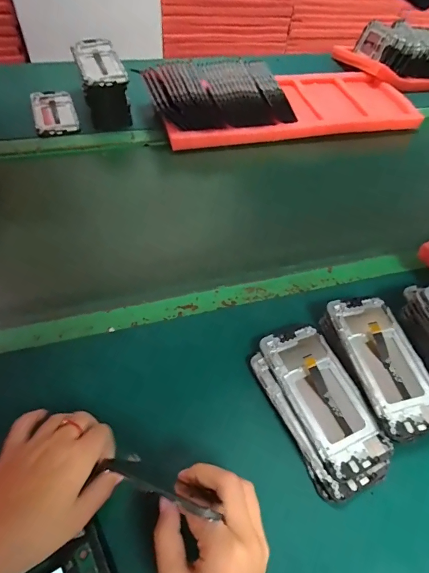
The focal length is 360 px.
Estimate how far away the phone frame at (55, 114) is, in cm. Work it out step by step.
Endpoints: (32, 114), (77, 114)
True size ≈ 8.6 cm
Apparent size = 77 - 32 = 45 px
Distance = focal length · true size / apparent size = 360 · 8.6 / 45 = 68.8 cm
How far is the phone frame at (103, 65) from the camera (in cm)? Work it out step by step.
Endpoints: (70, 47), (127, 82)
True size ≈ 12.3 cm
Apparent size = √((127 - 70)² + (82 - 47)²) = 67 px
Distance = focal length · true size / apparent size = 360 · 12.3 / 67 = 66.1 cm
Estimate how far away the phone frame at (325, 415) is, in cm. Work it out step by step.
Endpoints: (280, 334), (373, 482)
True size ≈ 18.3 cm
Apparent size = √((373 - 280)² + (482 - 334)²) = 175 px
Distance = focal length · true size / apparent size = 360 · 18.3 / 175 = 37.6 cm
